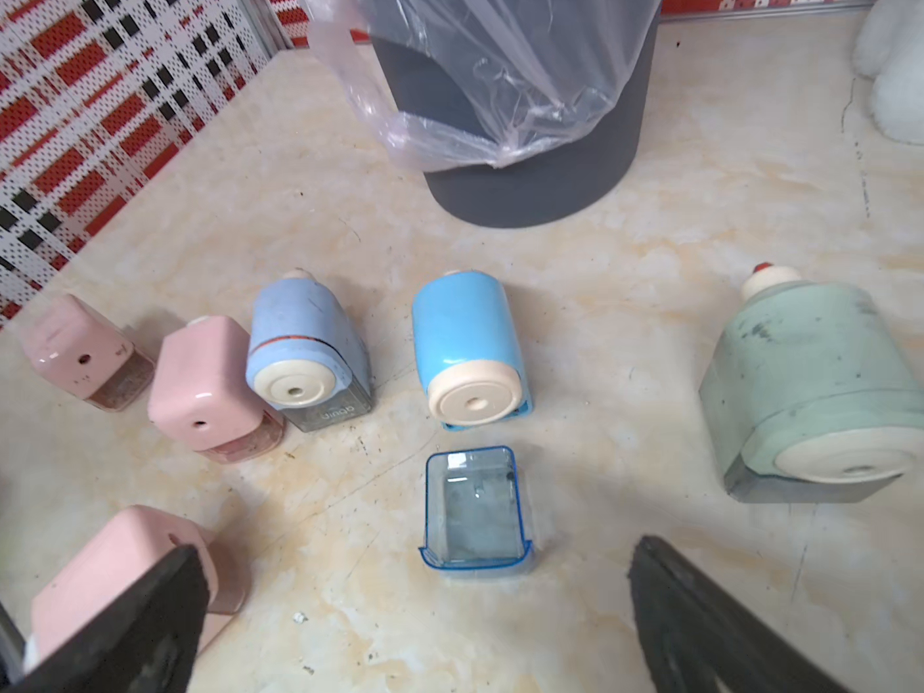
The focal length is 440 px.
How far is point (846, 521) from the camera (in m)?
0.208
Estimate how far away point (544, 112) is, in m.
0.267
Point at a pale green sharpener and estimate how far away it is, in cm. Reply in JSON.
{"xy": [822, 412], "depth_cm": 16.0}
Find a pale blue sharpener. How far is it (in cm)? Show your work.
Location: (471, 372)
Opposite edges: (416, 361), (516, 336)
Apparent size = sqrt((516 - 416)^2 + (361 - 336)^2) = 103 px
True size ≈ 5.4 cm
Depth = focal length * true size / apparent size = 440 * 5.4 / 103 = 23.1 cm
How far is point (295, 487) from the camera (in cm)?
30.1
